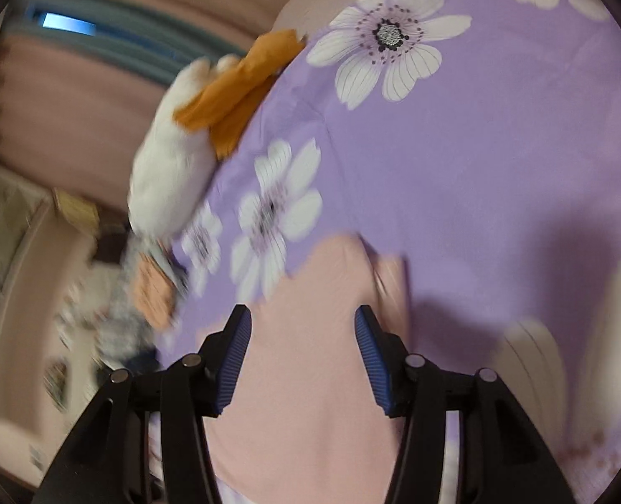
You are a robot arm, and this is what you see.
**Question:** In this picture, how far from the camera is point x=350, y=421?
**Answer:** Point x=350, y=421 has a depth from the camera of 16.5 cm.

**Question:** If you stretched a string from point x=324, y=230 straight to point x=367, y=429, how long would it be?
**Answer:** Measured in 3D, the distance from point x=324, y=230 to point x=367, y=429 is 20.2 cm.

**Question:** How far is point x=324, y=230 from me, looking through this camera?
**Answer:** The distance from the camera to point x=324, y=230 is 28.0 cm.

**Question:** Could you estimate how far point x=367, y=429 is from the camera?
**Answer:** Along the camera's viewing axis, point x=367, y=429 is 15.1 cm out.

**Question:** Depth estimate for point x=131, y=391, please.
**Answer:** Relative to the camera, point x=131, y=391 sits at a depth of 5.9 cm.

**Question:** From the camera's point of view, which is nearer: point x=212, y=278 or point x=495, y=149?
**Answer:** Of point x=212, y=278 and point x=495, y=149, the camera is closer to point x=495, y=149.

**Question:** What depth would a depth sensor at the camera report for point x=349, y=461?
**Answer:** The distance between the lens and point x=349, y=461 is 14.8 cm.

